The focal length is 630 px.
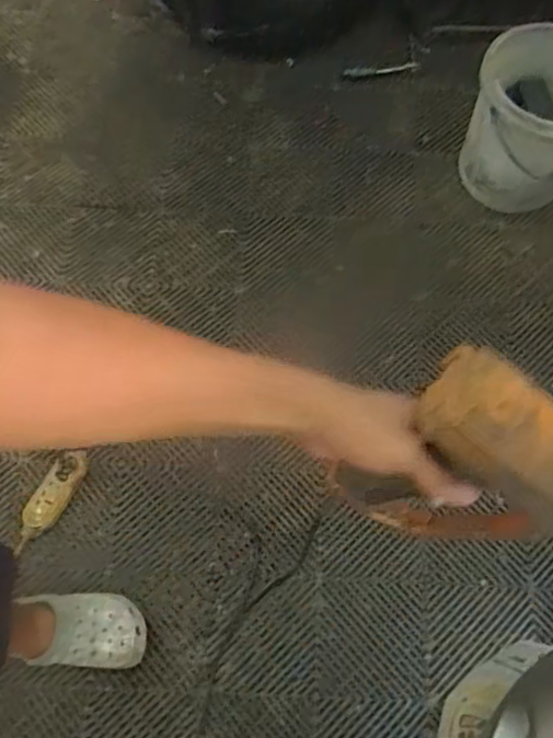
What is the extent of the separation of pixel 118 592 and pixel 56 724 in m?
0.229

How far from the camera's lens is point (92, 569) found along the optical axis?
1.236 metres

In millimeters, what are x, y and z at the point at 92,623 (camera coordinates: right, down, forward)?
(-325, 451, 1143)

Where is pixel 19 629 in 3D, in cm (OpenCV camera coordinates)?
(-43.9, 44.4, 110.9)

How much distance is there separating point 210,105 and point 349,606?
1.195m

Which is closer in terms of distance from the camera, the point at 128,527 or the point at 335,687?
the point at 335,687

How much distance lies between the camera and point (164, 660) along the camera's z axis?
1.178m

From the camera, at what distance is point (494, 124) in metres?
1.240

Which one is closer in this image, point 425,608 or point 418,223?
point 425,608

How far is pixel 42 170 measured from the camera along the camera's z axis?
1.525 meters

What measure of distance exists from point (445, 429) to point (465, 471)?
55 mm

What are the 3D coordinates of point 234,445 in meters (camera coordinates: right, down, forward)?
(-0.082, 0.151, 1.261)

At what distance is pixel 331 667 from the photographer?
115.2 centimetres

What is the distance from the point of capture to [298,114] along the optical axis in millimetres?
1564

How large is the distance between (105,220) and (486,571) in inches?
44.30

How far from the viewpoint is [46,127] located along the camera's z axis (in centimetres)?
153.5

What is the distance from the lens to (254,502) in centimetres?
127.5

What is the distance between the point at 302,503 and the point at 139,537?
0.326 metres

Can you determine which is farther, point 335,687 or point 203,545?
point 203,545

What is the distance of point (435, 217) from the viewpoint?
1477 mm

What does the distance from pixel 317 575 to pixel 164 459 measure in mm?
376
